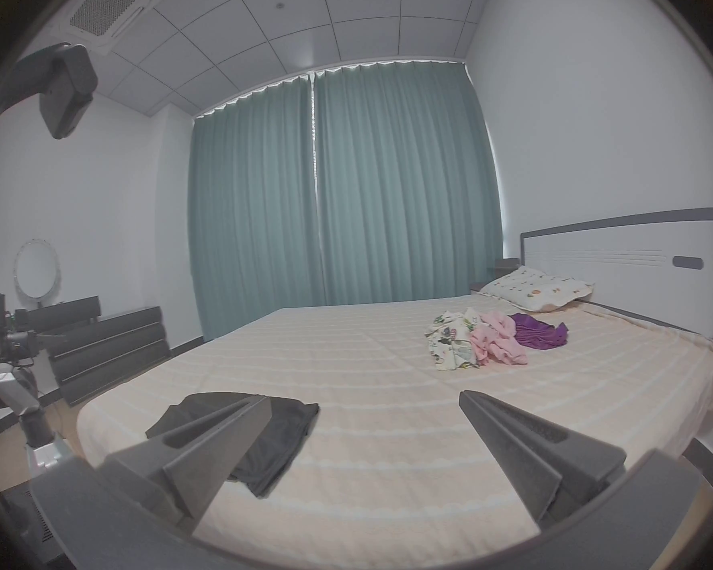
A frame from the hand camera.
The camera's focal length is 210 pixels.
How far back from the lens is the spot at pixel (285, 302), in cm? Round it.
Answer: 203 centimeters.
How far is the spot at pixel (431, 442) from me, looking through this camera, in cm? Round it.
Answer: 28 centimeters.
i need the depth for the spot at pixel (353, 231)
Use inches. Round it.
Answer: 73 inches.
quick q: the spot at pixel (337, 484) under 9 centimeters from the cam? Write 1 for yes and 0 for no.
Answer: 0
